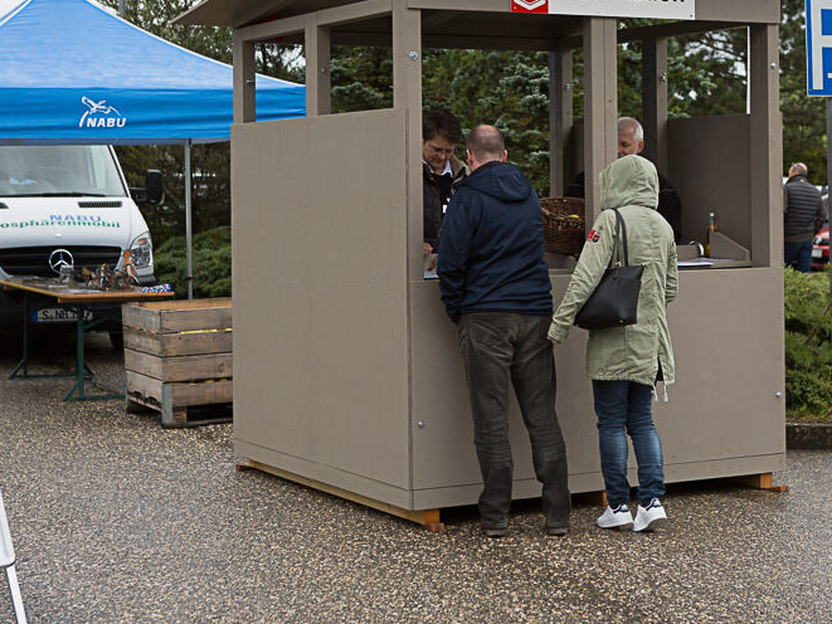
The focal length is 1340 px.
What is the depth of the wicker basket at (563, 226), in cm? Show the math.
Edges: (563, 196), (563, 256)
Actual size ~ 32.4 cm
Apparent size = 256 - 196 = 60 px
Distance = focal length * actual size / apparent size = 1340 * 32.4 / 60 = 723.6 cm
